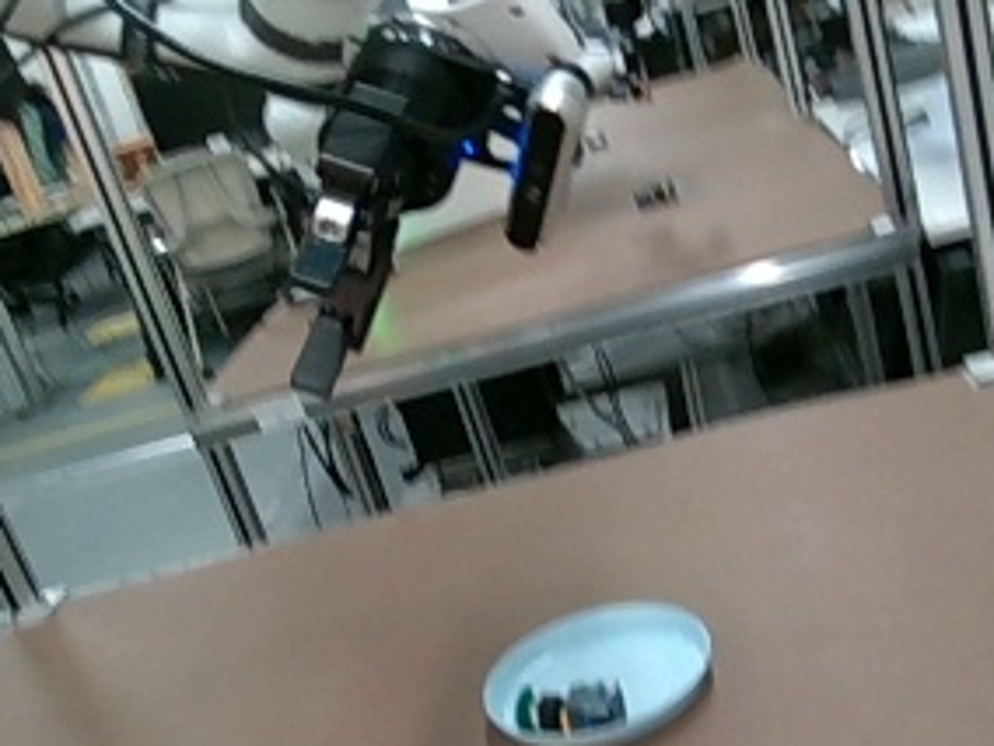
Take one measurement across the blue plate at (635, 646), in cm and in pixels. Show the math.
Actual span ≈ 17.8 cm
Edge pixels: (488, 710), (707, 648)
Apparent span = √((707 − 488)² + (710 − 648)²) = 228 px
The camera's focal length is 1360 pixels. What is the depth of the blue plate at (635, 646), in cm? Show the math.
Depth = focal length × actual span ÷ apparent span = 1360 × 17.8 ÷ 228 = 106.2 cm
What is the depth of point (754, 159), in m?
2.844
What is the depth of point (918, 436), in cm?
135.5
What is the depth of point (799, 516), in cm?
126.2
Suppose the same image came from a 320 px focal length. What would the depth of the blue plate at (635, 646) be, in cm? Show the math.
Depth = focal length × actual span ÷ apparent span = 320 × 17.8 ÷ 228 = 25.0 cm
